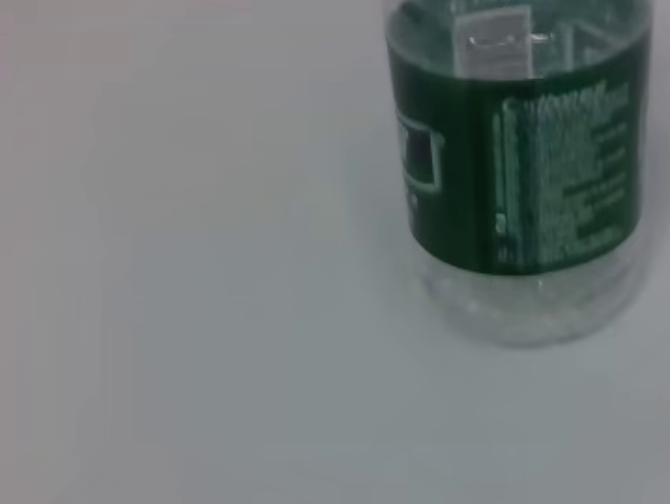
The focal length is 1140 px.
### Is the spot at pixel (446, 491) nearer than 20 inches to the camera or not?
yes

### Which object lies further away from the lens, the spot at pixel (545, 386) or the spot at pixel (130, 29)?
spot at pixel (130, 29)

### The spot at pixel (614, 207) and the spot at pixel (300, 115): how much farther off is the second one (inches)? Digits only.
5

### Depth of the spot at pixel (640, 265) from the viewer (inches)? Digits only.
13

